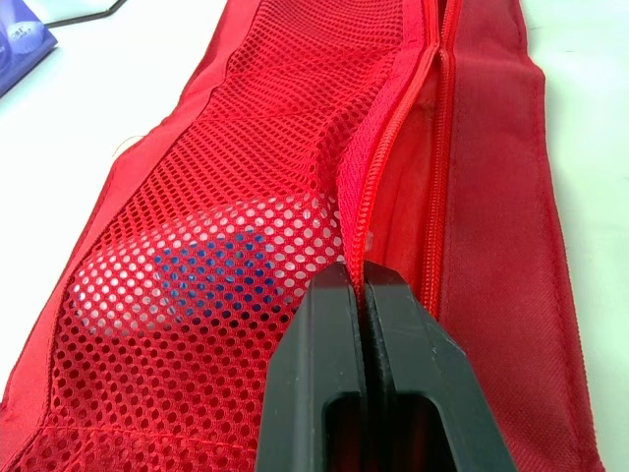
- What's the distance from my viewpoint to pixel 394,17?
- 180 mm
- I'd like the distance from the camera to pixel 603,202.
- 121 mm
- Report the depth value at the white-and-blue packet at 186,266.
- 121 mm
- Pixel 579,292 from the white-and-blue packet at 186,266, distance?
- 114 mm
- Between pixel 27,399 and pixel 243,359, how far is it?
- 72 mm
